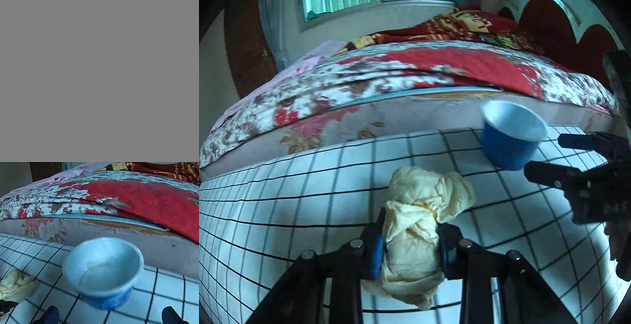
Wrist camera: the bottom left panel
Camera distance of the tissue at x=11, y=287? 5.2 inches
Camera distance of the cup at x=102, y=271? 6.5 inches
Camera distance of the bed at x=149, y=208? 8.2 inches
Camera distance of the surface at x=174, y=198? 8.4 inches
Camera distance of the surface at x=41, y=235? 13.6 inches
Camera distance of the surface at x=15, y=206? 14.5 inches
